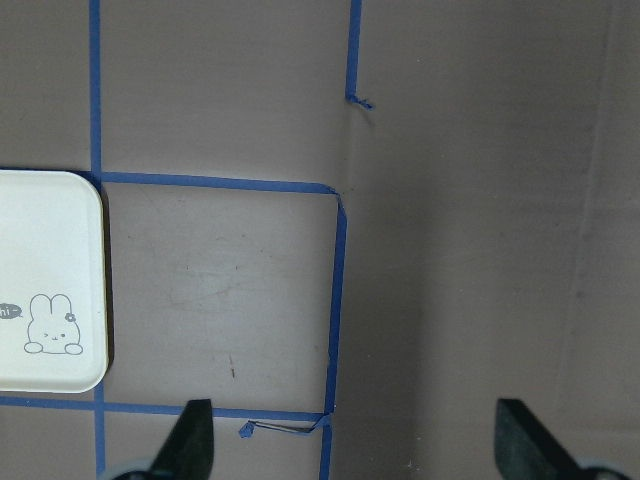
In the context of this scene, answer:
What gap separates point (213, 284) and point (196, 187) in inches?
3.84

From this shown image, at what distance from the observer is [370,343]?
476mm

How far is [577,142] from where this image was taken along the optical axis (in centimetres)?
44.6

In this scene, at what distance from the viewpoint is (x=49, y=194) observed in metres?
0.448

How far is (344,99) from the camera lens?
438mm

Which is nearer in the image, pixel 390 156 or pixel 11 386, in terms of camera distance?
pixel 390 156

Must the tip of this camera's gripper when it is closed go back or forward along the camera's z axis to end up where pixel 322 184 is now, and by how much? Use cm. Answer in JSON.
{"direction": "forward", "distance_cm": 29.0}

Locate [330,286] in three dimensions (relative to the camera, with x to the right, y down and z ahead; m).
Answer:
(0.008, 0.045, 0.466)

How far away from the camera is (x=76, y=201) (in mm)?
449

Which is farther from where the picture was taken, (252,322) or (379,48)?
(252,322)

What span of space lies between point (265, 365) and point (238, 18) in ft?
1.110

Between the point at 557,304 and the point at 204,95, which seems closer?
the point at 204,95

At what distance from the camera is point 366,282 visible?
466 mm

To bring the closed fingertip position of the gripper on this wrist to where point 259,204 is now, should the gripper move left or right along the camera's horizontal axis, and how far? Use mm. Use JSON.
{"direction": "left", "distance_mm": 74}

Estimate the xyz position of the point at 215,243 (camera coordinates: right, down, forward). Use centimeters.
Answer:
(-10.6, 0.2, 45.9)

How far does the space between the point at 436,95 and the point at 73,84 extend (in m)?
0.342

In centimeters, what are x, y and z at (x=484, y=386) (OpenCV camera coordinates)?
(16.9, 15.1, 48.4)

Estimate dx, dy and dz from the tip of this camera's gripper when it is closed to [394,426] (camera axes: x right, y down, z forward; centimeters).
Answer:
(6.4, 13.8, 33.0)

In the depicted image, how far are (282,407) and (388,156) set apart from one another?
0.280 m

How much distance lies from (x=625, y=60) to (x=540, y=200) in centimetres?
15.0

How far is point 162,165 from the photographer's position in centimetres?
44.7

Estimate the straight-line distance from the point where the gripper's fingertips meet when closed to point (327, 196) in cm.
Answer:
30.9

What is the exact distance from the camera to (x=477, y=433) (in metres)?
0.493

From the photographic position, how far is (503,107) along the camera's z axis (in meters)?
0.440

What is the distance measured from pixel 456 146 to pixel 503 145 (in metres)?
0.045
